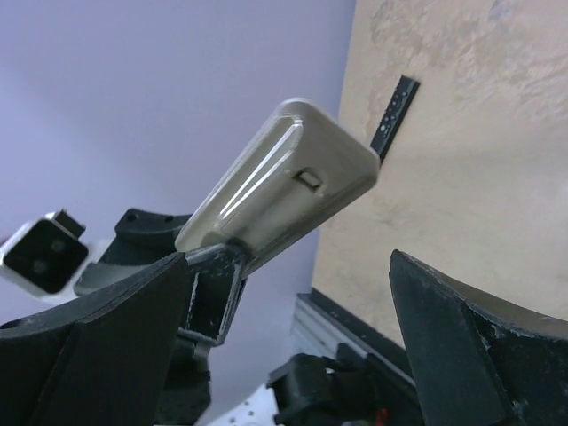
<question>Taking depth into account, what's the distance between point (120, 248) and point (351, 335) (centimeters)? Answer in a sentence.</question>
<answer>Between point (120, 248) and point (351, 335), the distance is 43.2 centimeters.</answer>
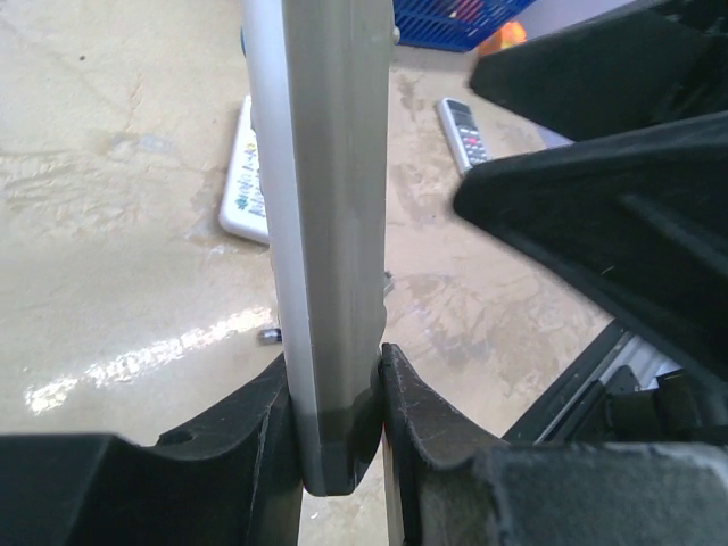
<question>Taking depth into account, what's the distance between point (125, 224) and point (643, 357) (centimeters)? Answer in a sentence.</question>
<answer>Between point (125, 224) and point (643, 357), the distance is 67.8 centimeters.</answer>
